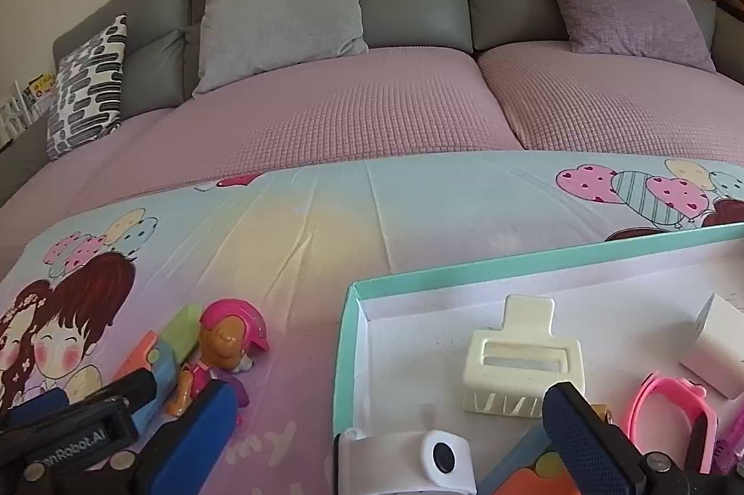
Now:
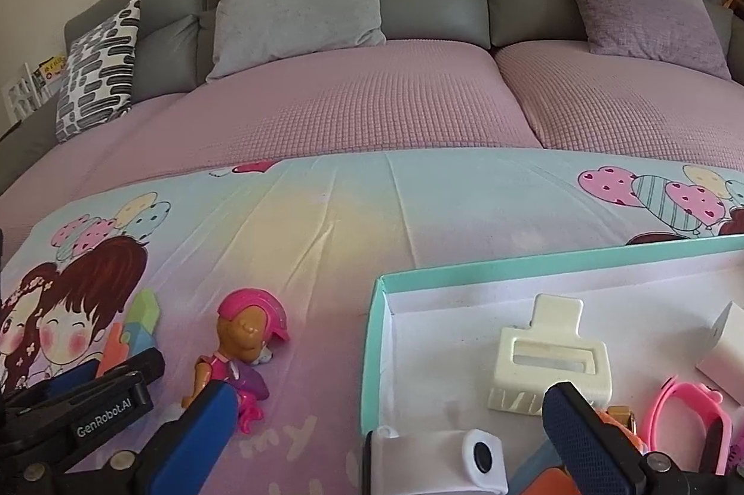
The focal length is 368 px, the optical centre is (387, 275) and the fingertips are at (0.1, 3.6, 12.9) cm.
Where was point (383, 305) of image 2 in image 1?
[356, 311]
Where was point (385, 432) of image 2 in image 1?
[352, 434]
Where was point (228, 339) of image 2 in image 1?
[208, 348]
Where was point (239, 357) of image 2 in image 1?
[219, 365]
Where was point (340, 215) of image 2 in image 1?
[319, 225]
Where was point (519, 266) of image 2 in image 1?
[492, 267]
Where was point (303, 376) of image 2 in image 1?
[284, 383]
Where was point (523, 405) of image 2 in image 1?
[496, 406]
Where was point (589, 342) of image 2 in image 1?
[562, 341]
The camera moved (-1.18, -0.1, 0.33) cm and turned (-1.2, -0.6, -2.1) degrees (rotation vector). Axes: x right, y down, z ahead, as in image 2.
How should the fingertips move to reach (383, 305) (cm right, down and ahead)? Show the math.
In image 1: (356, 311)
Lens distortion: small
Without the rotation = (356, 311) rotated by (1.2, 0.6, 2.1) degrees = (359, 302)
Parallax in x = 359 - 383 = -24 px
Pixels from centre = 359 - 387 = -28 px
Depth = (focal length × move right - pixels from centre × move ahead) / parallax = (368 × (-1.18) - (-28) × 0.33) / (-24) = (-434.24 - (-9.24)) / (-24) = -425 / (-24) = 17.7 cm
Right of the camera = (x - centre x) × depth / focal length = (383 - 387) × 17.7 / 368 = -0.2 cm
Down from the camera = (y - centre y) × depth / focal length = (305 - 275) × 17.7 / 368 = 1.4 cm
Offset = (right, down, depth) - fingertips = (-0.2, 1.4, 17.7) - (0.1, 3.6, 12.9) = (-0.3, -2.2, 4.8) cm
Between the fingers? no
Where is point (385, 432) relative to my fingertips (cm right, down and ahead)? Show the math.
In image 1: (352, 434)
Lens distortion: too large to triangulate
Estimated depth ≈ 11.4 cm
Right of the camera ≈ -0.1 cm
Down from the camera ≈ 5.2 cm
Offset = (right, down, depth) - fingertips = (-0.1, 5.2, 11.4) - (0.1, 3.6, 12.9) = (-0.2, 1.6, -1.5) cm
Between the fingers? maybe
